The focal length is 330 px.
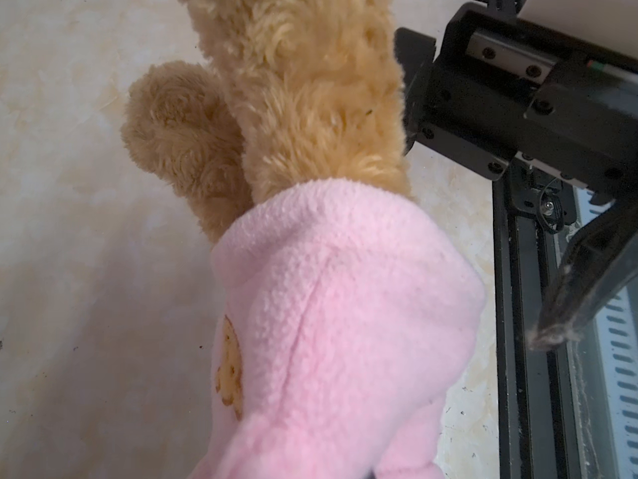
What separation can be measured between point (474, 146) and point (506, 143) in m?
0.01

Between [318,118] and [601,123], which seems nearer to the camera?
[318,118]

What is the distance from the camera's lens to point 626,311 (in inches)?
13.16

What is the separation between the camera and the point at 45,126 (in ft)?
1.11

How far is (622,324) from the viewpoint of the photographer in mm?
328

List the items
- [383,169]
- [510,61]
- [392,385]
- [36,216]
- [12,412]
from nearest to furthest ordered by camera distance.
1. [392,385]
2. [383,169]
3. [510,61]
4. [12,412]
5. [36,216]

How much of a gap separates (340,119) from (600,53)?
0.385 ft

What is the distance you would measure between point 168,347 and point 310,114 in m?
0.25

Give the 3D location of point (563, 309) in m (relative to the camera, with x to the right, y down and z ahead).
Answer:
(0.092, 0.024, 0.131)

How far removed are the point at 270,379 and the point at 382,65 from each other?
7.8 cm

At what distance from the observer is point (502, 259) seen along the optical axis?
0.34 meters

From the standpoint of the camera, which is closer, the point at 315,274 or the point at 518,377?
the point at 315,274

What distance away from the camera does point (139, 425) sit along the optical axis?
0.831 ft

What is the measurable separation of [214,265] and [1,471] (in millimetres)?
287

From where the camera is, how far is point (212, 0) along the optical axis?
0.08 m

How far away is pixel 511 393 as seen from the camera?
0.30 meters

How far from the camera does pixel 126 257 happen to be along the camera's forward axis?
0.978ft

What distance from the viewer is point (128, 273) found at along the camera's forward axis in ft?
0.96

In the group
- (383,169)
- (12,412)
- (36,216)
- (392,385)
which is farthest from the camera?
(36,216)

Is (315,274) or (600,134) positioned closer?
(315,274)

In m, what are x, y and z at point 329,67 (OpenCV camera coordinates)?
(0.003, -0.042, 0.085)

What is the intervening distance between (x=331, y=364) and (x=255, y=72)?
0.222 feet

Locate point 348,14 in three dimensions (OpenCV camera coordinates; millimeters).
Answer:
(7, -53, 83)
